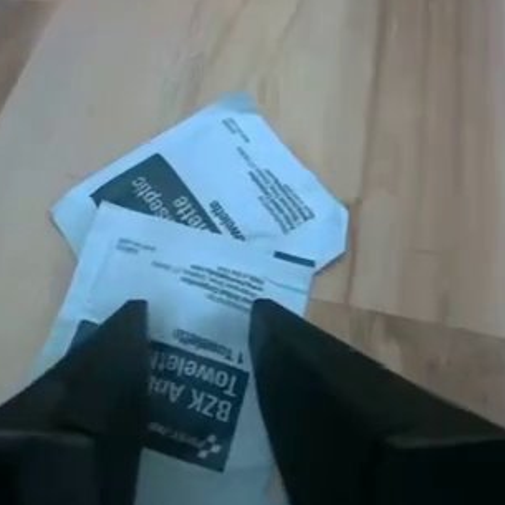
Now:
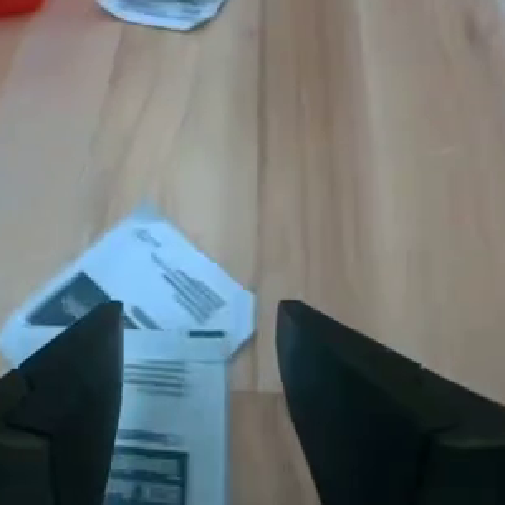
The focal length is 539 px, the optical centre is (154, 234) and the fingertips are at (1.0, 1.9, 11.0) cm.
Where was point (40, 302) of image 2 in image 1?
[108, 179]
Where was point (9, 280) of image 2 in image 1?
[76, 150]
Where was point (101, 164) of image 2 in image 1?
[196, 46]
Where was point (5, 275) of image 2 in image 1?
[71, 145]
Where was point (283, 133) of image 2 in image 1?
[406, 46]
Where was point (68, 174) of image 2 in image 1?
[154, 48]
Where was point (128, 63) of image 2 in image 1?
out of view
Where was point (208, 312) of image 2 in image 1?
[295, 223]
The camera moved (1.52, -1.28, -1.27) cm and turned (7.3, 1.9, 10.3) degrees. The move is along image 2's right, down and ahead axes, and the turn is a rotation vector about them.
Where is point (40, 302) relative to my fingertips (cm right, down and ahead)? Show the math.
Same point in image 1: (108, 179)
Lens distortion: small
Corrected for the turn = (108, 179) rotated by (-7.3, -1.9, -10.3) degrees = (87, 258)
Shift in x = 87 - 40 = 47 px
Pixels from centre = 87 - 154 = -67 px
Depth = (focal length · move right - pixels from centre · move ahead) / shift = (539 · 1.52 - (-67) · (-1.27)) / 47 = (819.28 - 85.09) / 47 = 734.19 / 47 = 15.6 cm
Right of the camera = (x - centre x) · depth / focal length = (40 - 154) · 15.6 / 539 = -3.3 cm
Down from the camera = (y - centre y) · depth / focal length = (302 - 234) · 15.6 / 539 = 2.0 cm
Offset = (right, down, depth) - fingertips = (-3.3, 2.0, 15.6) - (1.0, 1.9, 11.0) = (-4.3, 0.1, 4.6) cm
Between the fingers? no
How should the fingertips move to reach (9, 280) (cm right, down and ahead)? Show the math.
Same point in image 1: (76, 150)
Lens distortion: small
Corrected for the turn = (76, 150) rotated by (-7.3, -1.9, -10.3) degrees = (51, 235)
Shift in y = 235 - 280 = -45 px
Pixels from centre = 235 - 234 = 1 px
Depth = (focal length · move down - pixels from centre · move ahead) / shift = (539 · (-1.28) - 1 · (-1.27)) / (-45) = (-689.92 - (-1.27)) / (-45) = -688.65 / (-45) = 15.3 cm
Right of the camera = (x - centre x) · depth / focal length = (9 - 154) · 15.3 / 539 = -4.1 cm
Down from the camera = (y - centre y) · depth / focal length = (280 - 234) · 15.3 / 539 = 1.3 cm
Offset = (right, down, depth) - fingertips = (-4.1, 1.3, 15.3) - (1.0, 1.9, 11.0) = (-5.1, -0.6, 4.3) cm
Between the fingers? no
